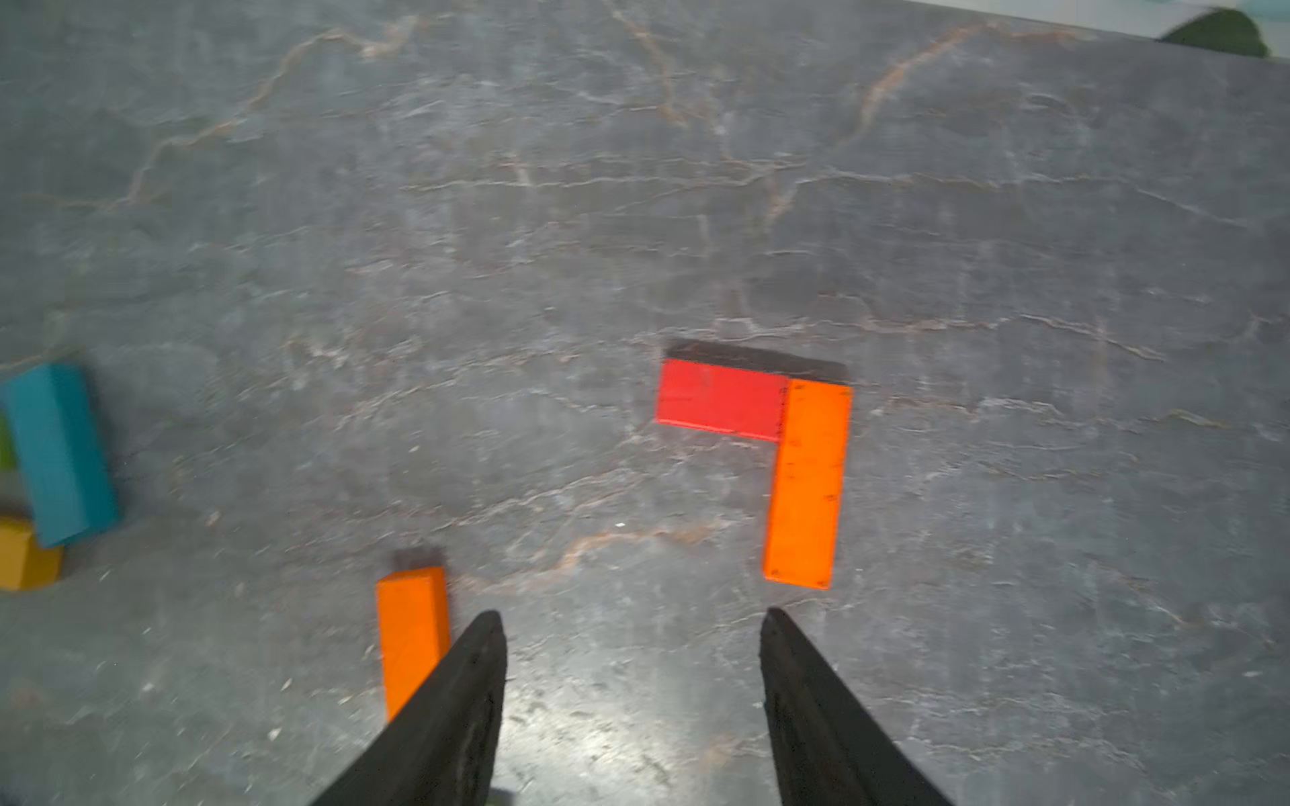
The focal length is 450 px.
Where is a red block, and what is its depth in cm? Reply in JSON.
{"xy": [709, 398], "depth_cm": 22.3}
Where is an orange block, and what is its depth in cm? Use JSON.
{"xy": [817, 404], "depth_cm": 22.0}
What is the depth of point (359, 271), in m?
0.26
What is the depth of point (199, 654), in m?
0.25
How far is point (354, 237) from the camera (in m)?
0.26
